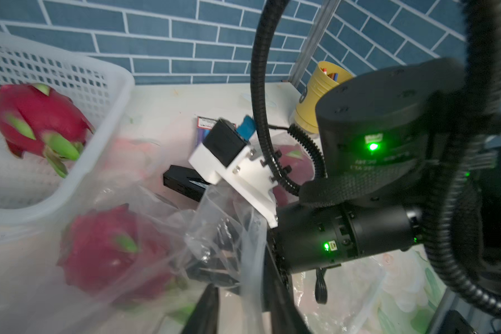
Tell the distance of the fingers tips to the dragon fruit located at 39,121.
32.1 cm
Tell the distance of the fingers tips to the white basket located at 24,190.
34.4 cm
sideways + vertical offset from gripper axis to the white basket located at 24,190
left 30.2 cm / down 4.0 cm
